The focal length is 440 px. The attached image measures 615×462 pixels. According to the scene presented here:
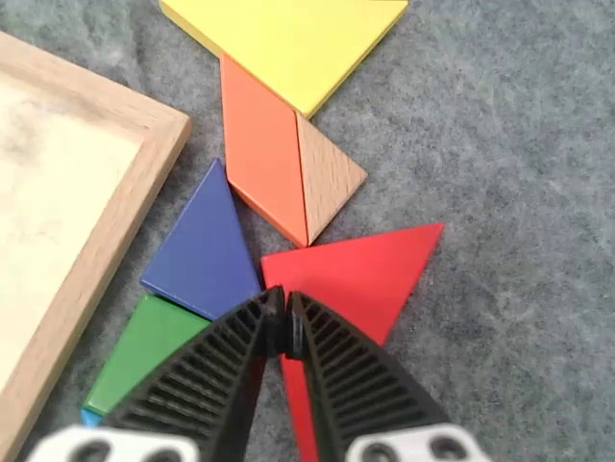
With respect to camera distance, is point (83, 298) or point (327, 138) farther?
point (327, 138)

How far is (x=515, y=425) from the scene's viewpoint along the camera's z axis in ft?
0.493

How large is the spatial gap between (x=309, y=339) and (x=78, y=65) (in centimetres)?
12.6

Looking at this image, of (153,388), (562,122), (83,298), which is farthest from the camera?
(562,122)

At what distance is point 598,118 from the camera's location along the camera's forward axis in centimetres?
18.8

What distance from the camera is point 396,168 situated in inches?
6.60

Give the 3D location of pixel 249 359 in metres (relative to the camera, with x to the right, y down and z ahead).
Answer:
(-0.012, 0.030, 0.100)

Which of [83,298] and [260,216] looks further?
[260,216]

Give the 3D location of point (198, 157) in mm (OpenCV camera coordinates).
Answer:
(-37, -25, 155)

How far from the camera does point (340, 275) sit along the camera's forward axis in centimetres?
14.7

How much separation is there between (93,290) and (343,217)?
0.085m

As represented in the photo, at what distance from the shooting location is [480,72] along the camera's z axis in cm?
18.5

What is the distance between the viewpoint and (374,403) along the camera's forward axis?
8.8 centimetres

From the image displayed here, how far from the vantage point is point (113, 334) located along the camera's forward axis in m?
0.137

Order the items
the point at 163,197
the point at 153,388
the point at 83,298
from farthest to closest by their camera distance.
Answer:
the point at 163,197 → the point at 83,298 → the point at 153,388

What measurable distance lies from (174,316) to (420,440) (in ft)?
0.270

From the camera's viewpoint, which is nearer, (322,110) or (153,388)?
(153,388)

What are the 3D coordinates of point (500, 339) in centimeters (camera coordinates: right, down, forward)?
(7.1, 4.0, 15.7)

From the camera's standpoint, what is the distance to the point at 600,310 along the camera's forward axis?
167mm

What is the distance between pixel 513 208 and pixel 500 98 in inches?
1.88

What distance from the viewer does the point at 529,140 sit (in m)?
0.181

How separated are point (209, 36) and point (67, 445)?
5.30 inches
